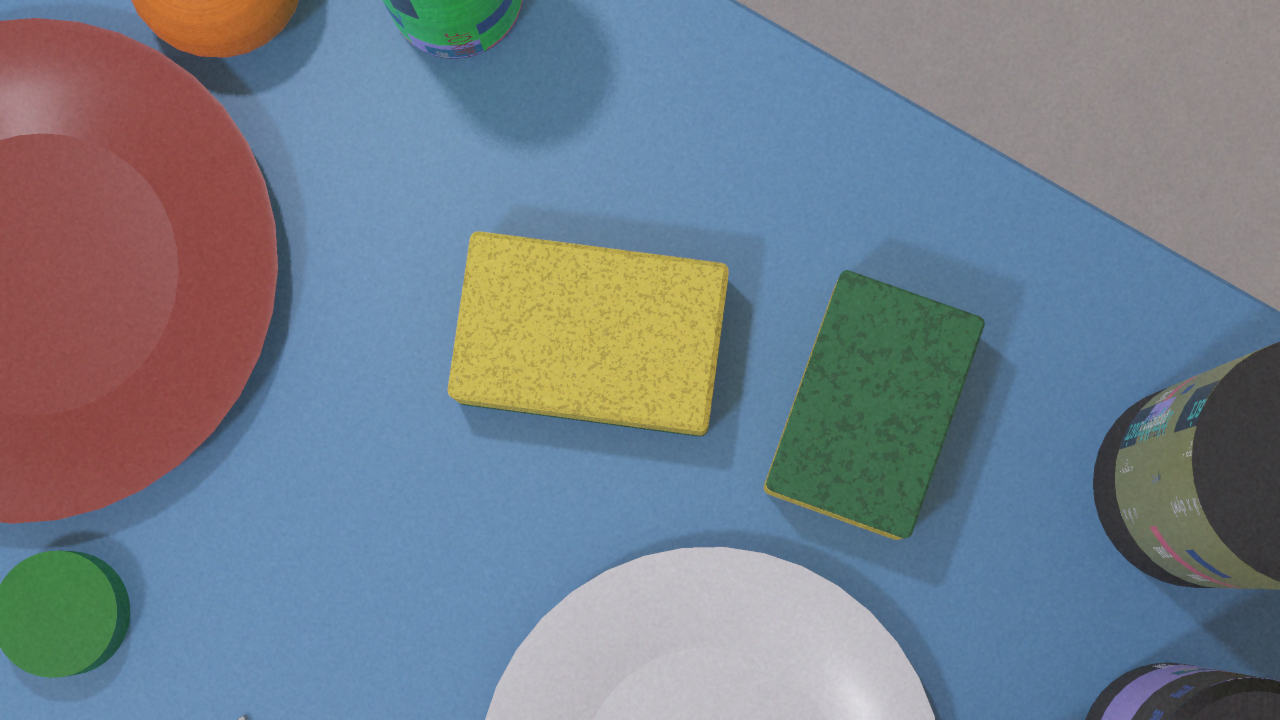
Input: Camera-to-cap located at (62, 613) range?
Output: About 0.732 m.
Input: Could you estimate how far the sponge located at (874, 405) is from the camera?
Output: About 0.714 m.
Input: Estimate how far from the lens the point at (383, 108) is.
Output: About 0.768 m.
Input: Tell me the distance from the camera to the point at (531, 642).
Output: About 0.729 m.
Input: distance from camera to the point at (933, 352)?
Output: About 0.715 m.
Input: How far away from the viewer does the point at (741, 444) sit?
Output: About 0.749 m.
Input: Calculate the distance from the cap located at (62, 613) to the sponge located at (874, 405).
Output: About 0.309 m.
